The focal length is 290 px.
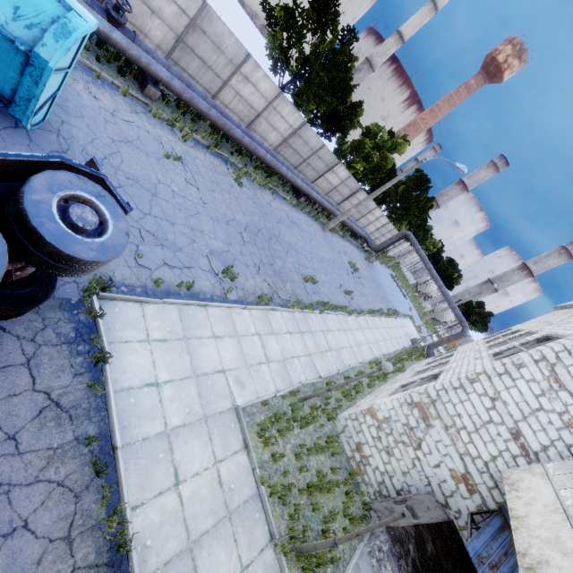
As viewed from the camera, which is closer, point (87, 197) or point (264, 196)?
point (87, 197)

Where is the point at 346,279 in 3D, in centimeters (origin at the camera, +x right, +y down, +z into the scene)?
(457, -52, 2198)

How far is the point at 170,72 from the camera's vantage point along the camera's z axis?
12.3 m

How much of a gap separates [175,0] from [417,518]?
18934 mm

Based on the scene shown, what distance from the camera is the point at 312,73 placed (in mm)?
17906

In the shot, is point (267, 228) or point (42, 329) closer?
point (42, 329)

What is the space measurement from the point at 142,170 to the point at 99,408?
7494 millimetres

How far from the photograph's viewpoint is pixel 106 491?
15.2ft

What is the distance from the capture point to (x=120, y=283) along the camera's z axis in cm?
678

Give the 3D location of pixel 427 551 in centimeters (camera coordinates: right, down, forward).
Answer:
(540, 1013, 1097)

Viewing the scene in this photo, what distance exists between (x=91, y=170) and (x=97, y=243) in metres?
1.10

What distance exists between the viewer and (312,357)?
1206 cm

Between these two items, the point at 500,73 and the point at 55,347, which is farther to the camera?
the point at 500,73

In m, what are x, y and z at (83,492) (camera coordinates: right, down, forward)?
(-3.18, 3.23, 4.49)

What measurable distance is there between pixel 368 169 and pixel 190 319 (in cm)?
3051

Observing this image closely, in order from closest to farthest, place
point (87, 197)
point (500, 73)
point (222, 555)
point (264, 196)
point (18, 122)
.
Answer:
1. point (87, 197)
2. point (222, 555)
3. point (18, 122)
4. point (264, 196)
5. point (500, 73)

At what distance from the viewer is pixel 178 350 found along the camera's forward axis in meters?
7.13

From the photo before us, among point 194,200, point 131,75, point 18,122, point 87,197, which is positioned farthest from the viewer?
point 131,75

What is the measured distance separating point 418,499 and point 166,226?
37.7 ft

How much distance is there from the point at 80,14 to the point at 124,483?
898cm

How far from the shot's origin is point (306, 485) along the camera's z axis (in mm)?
8219

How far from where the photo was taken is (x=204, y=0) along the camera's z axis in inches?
480

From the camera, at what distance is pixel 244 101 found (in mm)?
16797
